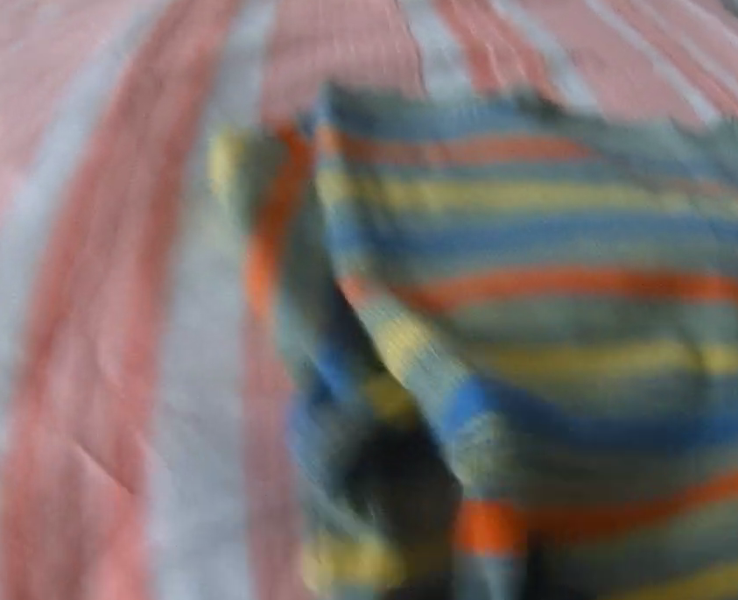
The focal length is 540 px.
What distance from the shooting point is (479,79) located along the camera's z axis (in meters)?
0.27

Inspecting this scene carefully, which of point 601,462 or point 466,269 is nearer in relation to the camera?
point 601,462

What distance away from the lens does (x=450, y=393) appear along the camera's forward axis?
0.12m

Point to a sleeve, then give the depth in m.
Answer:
(343, 441), 0.123 m

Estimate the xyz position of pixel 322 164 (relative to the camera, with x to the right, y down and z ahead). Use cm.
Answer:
(-1.9, -5.1, 19.7)

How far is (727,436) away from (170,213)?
0.20m

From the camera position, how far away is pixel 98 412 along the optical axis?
0.443 ft

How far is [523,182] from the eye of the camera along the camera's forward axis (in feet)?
0.68

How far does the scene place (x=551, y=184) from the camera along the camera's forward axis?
20.8cm

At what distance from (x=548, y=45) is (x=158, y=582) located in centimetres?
35.9

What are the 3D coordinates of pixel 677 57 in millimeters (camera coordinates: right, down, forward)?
(239, -219, 367)

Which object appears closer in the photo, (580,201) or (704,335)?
(704,335)

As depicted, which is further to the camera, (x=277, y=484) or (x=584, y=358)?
(x=584, y=358)

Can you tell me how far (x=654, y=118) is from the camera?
0.27m

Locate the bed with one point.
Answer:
[18, 354]

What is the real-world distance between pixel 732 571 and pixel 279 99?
25.2cm

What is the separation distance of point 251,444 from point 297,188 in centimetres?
9.3

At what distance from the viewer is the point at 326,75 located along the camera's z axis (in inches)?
9.99

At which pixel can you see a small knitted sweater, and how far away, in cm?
[638,338], 15.8 cm

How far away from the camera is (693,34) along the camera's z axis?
17.09 inches
